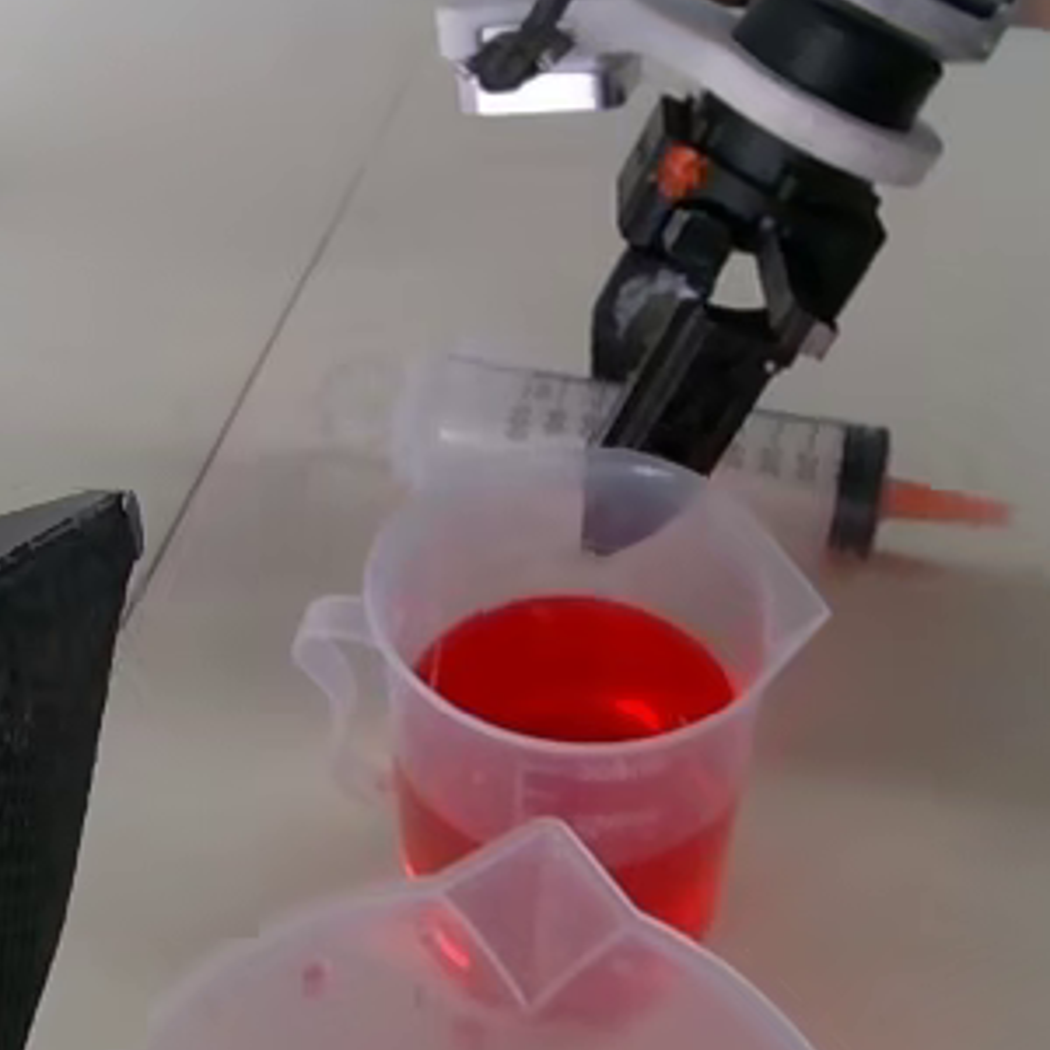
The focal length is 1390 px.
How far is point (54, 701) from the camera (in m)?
0.083
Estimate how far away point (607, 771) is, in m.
0.221
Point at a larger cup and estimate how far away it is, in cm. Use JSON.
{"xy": [488, 537], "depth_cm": 27.7}
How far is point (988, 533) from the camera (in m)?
0.383
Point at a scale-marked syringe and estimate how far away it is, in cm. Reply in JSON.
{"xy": [463, 407], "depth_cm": 40.6}
